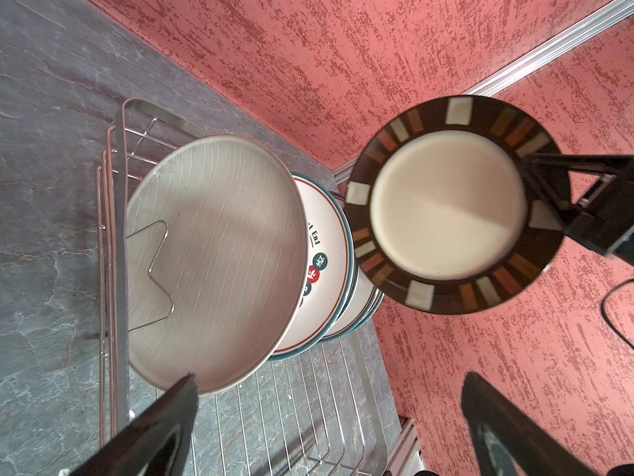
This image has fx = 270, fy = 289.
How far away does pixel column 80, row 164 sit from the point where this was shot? 0.29 m
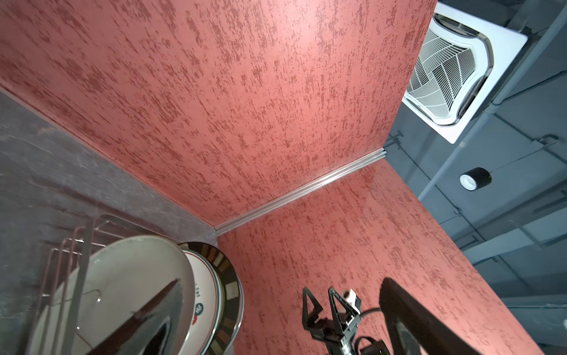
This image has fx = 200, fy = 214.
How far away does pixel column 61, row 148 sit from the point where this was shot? 0.40 m
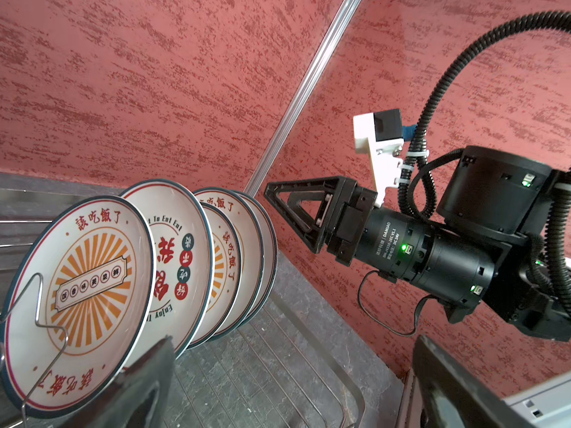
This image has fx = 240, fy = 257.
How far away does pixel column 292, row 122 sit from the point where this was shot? 0.86 m
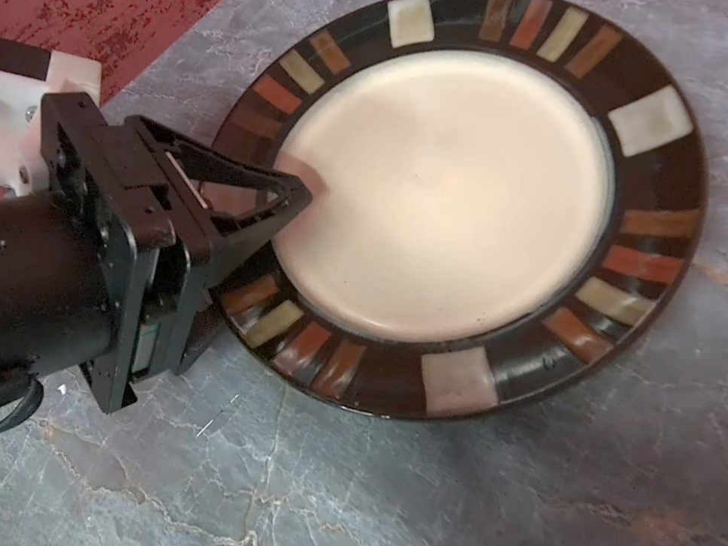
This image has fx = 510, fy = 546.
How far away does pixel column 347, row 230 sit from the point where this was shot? 0.24 m
